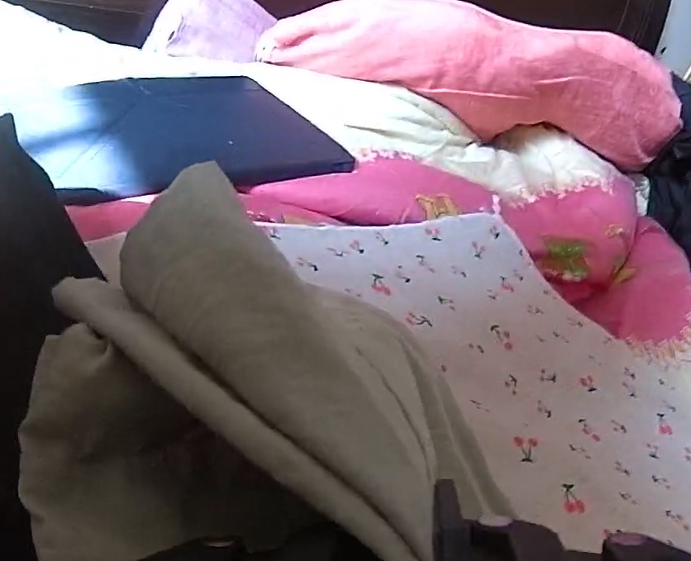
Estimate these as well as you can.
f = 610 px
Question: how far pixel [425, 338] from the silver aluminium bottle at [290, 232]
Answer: not in frame

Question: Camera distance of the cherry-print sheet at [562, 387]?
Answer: about 14.3 inches

